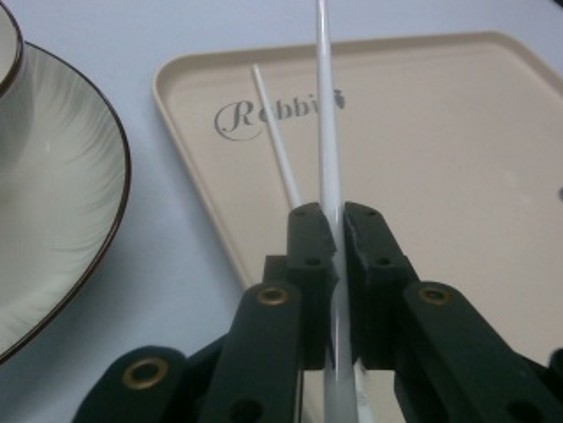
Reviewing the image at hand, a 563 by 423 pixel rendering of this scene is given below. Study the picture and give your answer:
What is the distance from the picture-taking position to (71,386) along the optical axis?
0.142 meters

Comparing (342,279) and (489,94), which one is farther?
(489,94)

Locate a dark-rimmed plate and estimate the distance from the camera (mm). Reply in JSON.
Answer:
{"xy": [55, 221], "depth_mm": 165}

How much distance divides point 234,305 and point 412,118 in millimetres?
194

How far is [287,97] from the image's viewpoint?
25.7 cm

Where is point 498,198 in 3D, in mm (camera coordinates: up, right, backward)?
(9, 149, -256)

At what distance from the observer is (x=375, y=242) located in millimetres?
81

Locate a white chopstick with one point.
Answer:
(326, 115)

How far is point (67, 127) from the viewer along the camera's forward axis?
0.183 metres

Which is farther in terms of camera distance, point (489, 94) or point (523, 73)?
point (523, 73)

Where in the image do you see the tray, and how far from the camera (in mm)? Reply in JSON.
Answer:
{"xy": [486, 159], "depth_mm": 276}

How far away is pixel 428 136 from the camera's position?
0.273 meters

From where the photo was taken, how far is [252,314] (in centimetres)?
6.3

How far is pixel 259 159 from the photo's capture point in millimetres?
222

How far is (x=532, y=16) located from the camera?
0.453 m

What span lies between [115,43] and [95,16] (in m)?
0.029

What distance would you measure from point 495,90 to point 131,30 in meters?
0.302

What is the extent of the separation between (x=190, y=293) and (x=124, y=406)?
12.5cm

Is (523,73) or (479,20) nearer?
(523,73)

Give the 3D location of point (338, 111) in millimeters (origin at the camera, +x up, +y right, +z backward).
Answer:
(69, 40, -263)
